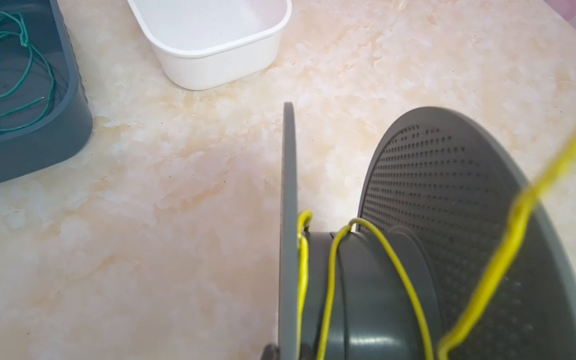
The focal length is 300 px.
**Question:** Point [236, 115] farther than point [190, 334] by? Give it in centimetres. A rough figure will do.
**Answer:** 10 cm

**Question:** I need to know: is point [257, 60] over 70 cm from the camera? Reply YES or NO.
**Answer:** NO

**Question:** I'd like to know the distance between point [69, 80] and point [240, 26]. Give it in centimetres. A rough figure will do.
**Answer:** 22 cm

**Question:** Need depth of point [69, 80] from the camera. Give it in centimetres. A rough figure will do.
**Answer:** 26 cm

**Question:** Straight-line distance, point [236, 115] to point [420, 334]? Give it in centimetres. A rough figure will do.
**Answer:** 29 cm

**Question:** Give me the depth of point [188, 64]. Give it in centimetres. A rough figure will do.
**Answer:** 31 cm

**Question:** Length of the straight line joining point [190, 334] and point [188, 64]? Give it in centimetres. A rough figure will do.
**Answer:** 24 cm

